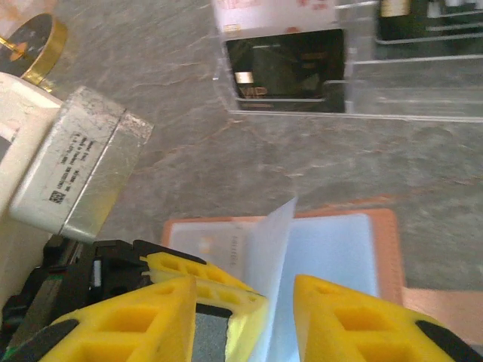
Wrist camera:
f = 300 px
Relative to the gripper, how far over to the left or right is the black plastic card at <287, 66>?
A) right: 2.8 cm
B) left: 2.8 cm
-> A) right: 2.8 cm
Find the depth of the black plastic card at <287, 66>.
A) 19.8 cm
B) 39.3 cm
C) 27.9 cm
-> A) 19.8 cm
How much should the hand move up or down, in its own frame, to line up with the black plastic card at <287, 66>?
A) up: 5.4 cm
B) down: 5.4 cm
-> A) up: 5.4 cm
